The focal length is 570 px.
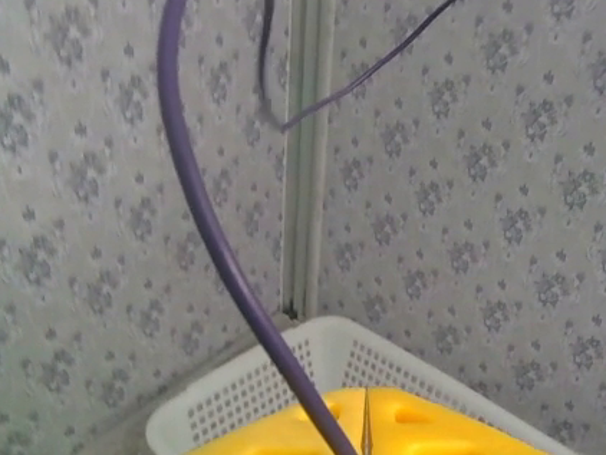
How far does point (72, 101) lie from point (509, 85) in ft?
1.436

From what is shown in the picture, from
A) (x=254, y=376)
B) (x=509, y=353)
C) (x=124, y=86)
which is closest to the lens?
(x=124, y=86)

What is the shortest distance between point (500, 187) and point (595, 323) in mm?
192

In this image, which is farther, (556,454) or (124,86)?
(124,86)

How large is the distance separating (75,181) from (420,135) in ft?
1.274

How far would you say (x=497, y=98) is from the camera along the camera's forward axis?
607mm

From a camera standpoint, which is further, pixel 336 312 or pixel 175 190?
pixel 336 312

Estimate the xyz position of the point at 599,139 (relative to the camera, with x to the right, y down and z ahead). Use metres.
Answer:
(0.307, -0.091, 0.554)

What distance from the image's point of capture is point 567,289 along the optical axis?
63.0 centimetres

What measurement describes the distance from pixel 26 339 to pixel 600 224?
59.1cm

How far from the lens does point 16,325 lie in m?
0.542

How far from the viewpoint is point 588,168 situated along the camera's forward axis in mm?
571

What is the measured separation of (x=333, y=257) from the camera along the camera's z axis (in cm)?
84.2

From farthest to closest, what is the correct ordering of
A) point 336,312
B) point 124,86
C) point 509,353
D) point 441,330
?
1. point 336,312
2. point 441,330
3. point 509,353
4. point 124,86

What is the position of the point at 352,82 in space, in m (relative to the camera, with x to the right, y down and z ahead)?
(0.064, -0.186, 0.716)

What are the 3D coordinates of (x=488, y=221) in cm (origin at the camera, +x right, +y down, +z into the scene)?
(22.5, -0.7, 66.4)

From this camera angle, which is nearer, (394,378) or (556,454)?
(556,454)

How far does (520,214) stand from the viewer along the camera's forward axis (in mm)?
637

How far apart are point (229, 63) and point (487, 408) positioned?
1.517 ft

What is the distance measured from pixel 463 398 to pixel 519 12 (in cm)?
40.4

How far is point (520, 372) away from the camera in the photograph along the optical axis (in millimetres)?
708

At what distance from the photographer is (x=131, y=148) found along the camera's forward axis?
0.579 meters

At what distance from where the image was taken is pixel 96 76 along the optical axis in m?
0.523
